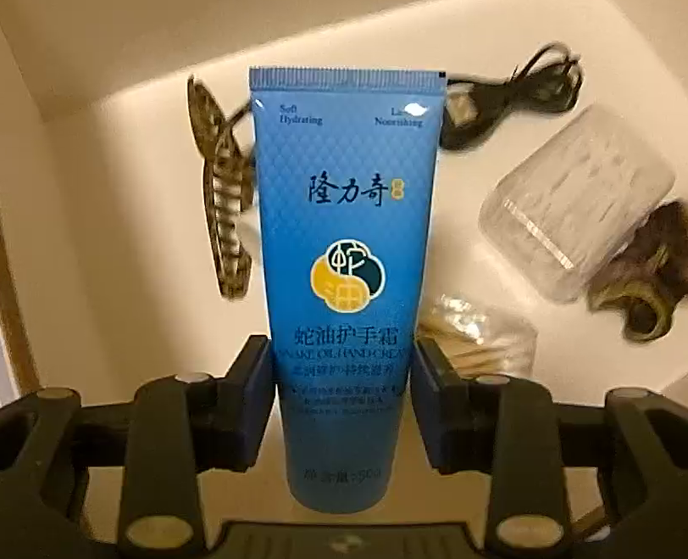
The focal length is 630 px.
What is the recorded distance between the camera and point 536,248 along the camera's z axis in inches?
10.00

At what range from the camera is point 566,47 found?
0.326 metres

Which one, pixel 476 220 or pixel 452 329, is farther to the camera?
pixel 476 220

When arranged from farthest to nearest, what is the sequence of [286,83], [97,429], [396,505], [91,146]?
[91,146]
[396,505]
[286,83]
[97,429]

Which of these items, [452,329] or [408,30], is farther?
[408,30]

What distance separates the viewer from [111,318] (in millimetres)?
244

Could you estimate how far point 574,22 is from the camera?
334 mm

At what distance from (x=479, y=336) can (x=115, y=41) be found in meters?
0.200

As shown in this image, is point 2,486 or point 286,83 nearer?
point 2,486

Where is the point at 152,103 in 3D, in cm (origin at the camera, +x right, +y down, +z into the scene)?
(-9.2, -8.3, 28.6)

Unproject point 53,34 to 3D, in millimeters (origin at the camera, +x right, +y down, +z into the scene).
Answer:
(-124, -100, 233)

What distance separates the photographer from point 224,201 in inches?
9.85

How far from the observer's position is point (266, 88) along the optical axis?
0.368 ft

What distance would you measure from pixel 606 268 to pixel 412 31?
16.3cm

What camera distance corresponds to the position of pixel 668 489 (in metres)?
0.066

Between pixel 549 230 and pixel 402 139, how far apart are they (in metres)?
0.154

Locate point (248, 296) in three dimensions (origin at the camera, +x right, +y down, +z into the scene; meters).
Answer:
(-0.039, 0.007, 0.256)

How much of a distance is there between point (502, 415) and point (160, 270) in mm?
193

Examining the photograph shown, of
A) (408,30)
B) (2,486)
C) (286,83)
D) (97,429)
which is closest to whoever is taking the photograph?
(2,486)

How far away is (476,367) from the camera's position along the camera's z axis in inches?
9.08

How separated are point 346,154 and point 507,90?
0.648ft

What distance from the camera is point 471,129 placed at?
28.1cm

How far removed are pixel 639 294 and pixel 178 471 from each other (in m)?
0.213
